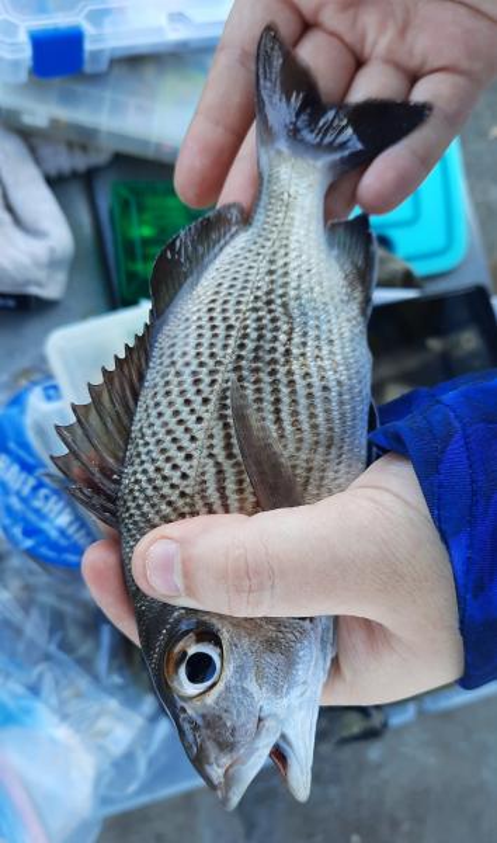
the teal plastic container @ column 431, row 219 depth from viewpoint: 46 cm
